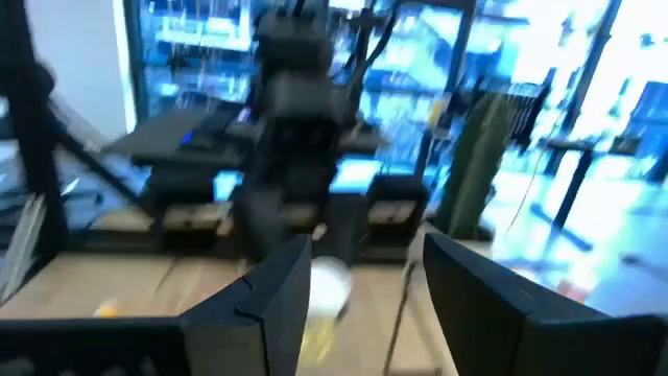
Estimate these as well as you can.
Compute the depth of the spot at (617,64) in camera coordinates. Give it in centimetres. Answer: 341.0
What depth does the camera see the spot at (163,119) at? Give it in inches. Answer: 44.5
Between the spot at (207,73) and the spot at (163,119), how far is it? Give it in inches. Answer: 93.8
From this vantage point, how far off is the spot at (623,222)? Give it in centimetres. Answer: 320.1
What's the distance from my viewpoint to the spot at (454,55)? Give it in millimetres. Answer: 3164
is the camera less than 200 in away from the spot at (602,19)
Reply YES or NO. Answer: YES.
